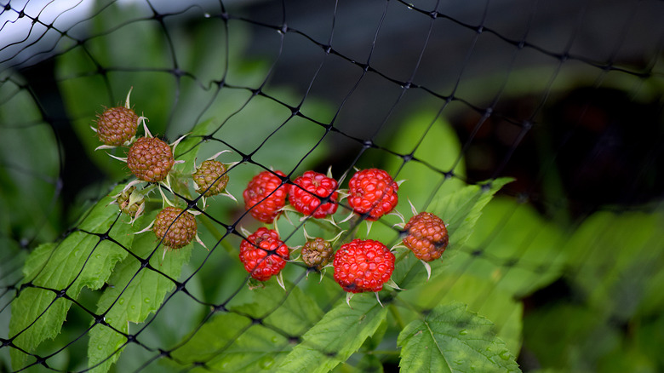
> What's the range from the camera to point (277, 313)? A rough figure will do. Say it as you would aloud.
Twenty centimetres.
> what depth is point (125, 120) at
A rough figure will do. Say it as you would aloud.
Seventeen centimetres.
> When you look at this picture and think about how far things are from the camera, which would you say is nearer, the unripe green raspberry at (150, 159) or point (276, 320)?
The unripe green raspberry at (150, 159).
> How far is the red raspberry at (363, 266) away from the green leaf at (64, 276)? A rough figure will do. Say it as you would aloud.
Eight centimetres.
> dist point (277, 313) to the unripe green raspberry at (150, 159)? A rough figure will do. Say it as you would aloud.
Six centimetres.
